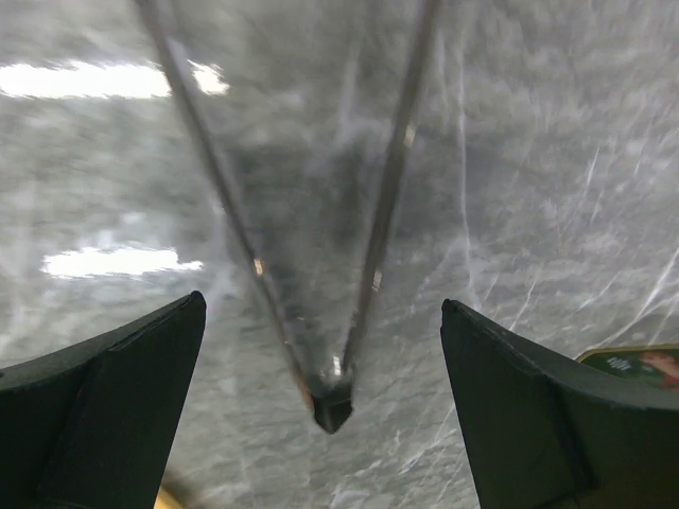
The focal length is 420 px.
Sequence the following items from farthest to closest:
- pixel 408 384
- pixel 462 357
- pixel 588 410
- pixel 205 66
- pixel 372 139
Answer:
1. pixel 408 384
2. pixel 372 139
3. pixel 205 66
4. pixel 462 357
5. pixel 588 410

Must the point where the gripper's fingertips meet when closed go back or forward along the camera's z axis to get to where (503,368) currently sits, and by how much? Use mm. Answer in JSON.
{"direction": "back", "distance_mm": 55}

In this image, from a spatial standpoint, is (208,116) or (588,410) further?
(208,116)

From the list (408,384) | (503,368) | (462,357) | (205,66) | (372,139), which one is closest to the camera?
(503,368)

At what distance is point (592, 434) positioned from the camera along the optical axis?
0.199ft

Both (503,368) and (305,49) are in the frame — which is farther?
(305,49)

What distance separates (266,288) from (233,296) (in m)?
0.015

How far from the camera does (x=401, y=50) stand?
0.522 feet

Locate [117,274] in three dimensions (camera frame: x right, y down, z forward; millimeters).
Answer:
(-94, 7, 175)

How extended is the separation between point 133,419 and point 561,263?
0.204 meters

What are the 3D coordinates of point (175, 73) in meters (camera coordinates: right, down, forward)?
(-0.059, -0.067, 0.149)

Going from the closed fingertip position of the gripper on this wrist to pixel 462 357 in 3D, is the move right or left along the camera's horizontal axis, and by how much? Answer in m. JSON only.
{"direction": "right", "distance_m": 0.044}

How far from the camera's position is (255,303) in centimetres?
19.2

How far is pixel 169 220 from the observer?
0.170m

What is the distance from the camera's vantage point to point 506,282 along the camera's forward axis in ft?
0.694

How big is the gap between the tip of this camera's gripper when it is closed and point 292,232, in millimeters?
45

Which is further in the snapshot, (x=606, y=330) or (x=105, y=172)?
(x=606, y=330)

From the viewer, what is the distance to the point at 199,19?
0.472ft

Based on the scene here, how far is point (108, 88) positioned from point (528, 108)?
0.167 metres

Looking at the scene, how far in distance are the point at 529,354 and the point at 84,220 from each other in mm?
165

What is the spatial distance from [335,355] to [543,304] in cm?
11.5

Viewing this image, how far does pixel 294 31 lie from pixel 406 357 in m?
0.161

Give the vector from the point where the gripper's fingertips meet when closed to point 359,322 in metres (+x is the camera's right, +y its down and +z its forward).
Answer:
(0.016, 0.015, 0.057)

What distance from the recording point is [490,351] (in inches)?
3.99

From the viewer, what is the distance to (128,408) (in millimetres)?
97

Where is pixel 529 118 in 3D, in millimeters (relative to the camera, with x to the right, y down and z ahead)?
(83, -60, 179)

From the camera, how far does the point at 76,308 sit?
17.8cm
